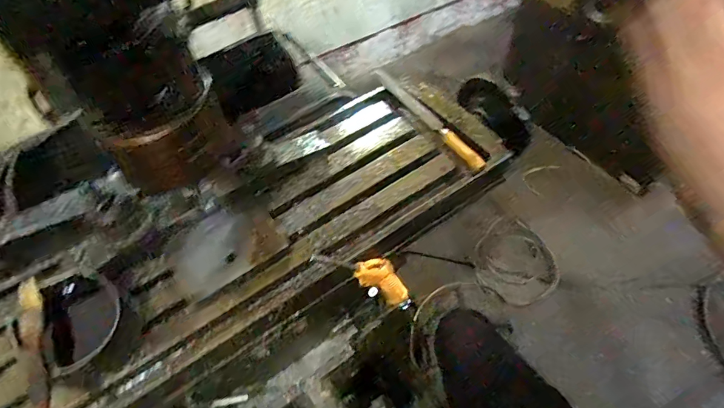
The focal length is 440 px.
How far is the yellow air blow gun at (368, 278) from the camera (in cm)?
56.0
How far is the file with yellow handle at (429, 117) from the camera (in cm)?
67.5
